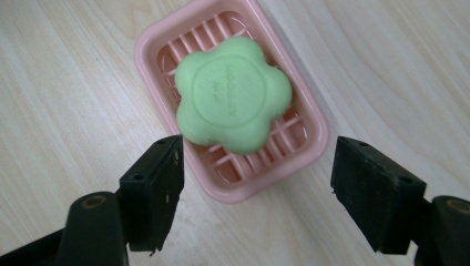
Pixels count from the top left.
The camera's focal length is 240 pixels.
Is the green soap on the right-hand or left-hand side of the ribbed pink plastic dish at (x=310, y=118) in this picture?
left
For grasp planning: is the width of the green soap less than 2.7 cm?
no
